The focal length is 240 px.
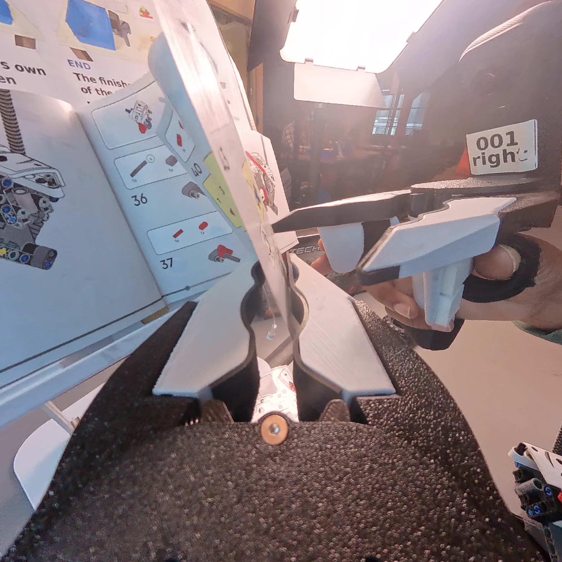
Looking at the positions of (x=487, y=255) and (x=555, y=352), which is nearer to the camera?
(x=487, y=255)

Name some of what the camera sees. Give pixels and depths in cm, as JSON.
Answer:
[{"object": "Lego instruction booklet", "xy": [91, 243], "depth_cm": 13.2}]

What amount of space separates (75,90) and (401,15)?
0.456 metres

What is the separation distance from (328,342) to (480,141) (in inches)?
7.32

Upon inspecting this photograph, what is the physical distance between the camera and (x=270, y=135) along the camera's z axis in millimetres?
424

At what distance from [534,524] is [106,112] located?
431 millimetres

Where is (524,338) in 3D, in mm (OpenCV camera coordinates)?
(406, 96, 393)

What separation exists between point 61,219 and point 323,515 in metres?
0.163

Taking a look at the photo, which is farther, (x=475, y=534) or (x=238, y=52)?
(x=238, y=52)

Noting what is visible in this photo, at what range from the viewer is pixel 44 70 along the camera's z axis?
129 millimetres

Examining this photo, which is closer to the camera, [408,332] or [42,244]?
[42,244]

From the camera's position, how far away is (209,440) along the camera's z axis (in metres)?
0.050

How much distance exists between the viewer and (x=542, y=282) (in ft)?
0.541

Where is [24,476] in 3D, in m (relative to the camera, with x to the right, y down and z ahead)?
(-0.228, 0.174, 0.210)

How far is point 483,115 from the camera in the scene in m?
0.151

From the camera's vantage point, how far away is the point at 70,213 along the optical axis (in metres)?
0.125

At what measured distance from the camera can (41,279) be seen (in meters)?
0.115

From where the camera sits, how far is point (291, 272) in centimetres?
12.5
